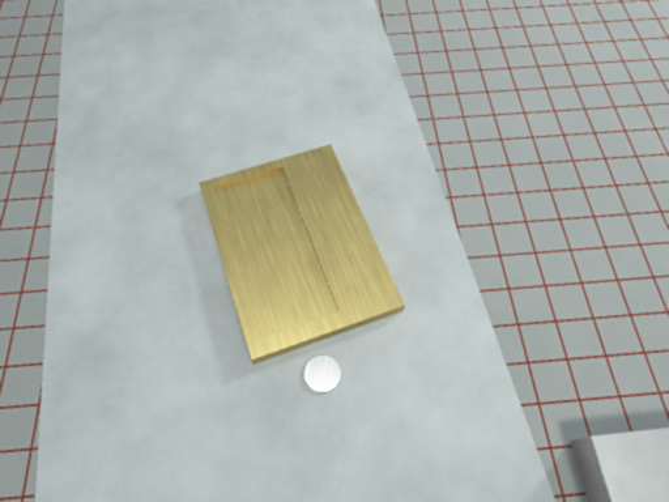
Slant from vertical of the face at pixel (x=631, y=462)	90°
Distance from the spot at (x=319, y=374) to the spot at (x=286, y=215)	11.0cm
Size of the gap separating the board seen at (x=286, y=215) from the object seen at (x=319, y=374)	0.9cm
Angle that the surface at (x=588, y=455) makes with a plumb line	0°
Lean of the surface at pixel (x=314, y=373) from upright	90°
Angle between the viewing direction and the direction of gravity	27°
